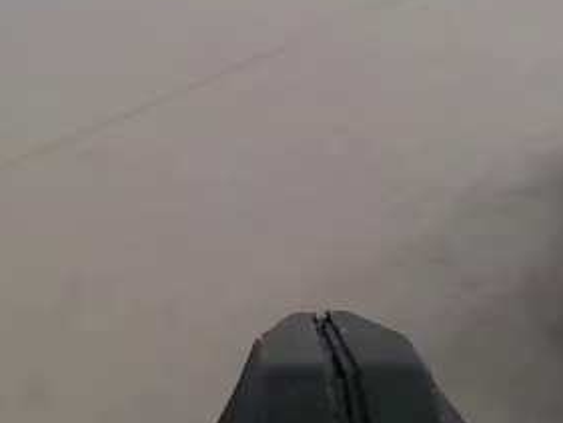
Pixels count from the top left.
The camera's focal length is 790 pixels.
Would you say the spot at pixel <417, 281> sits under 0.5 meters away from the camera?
Yes
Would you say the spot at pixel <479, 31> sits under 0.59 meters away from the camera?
Yes
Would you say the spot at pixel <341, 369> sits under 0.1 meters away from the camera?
Yes
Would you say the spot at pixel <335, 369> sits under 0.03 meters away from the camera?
No
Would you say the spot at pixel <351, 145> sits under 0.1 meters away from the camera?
No
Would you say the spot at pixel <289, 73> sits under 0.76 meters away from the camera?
Yes
